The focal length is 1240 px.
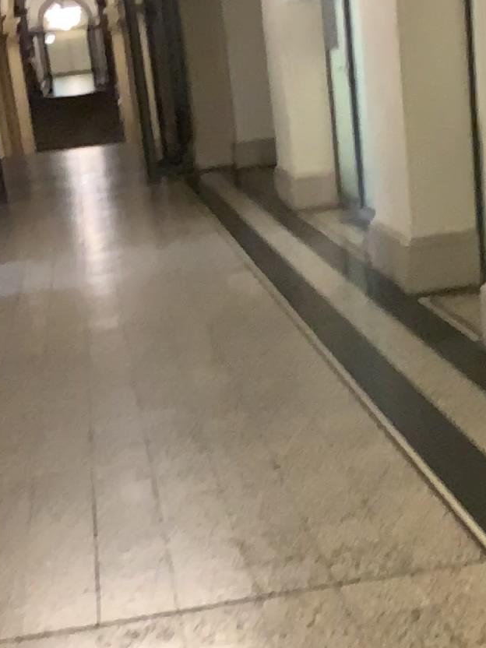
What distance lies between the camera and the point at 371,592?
3.07 metres

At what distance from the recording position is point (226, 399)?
4776mm

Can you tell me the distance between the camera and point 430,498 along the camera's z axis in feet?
11.9

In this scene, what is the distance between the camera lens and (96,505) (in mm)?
3889

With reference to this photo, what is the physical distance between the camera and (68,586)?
3.31m
